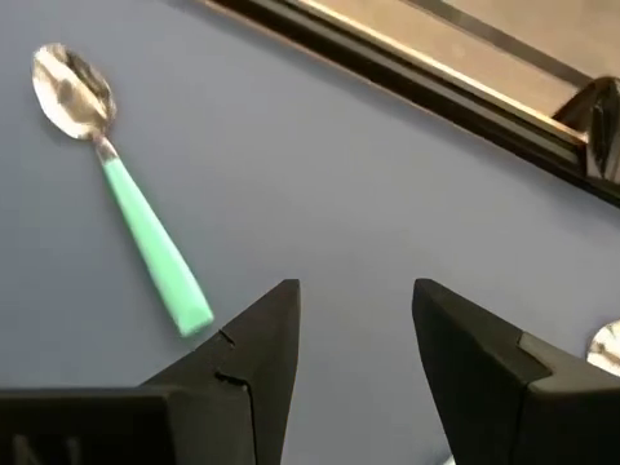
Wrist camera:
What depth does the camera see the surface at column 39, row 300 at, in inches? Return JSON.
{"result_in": 9.0}

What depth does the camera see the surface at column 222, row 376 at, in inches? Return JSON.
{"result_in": 2.4}

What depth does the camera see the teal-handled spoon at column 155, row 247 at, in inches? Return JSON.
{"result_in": 9.0}

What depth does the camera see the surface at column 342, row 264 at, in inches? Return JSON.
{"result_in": 9.6}

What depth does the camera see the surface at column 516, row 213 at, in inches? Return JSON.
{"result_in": 10.2}

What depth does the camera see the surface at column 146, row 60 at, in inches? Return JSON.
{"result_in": 11.2}

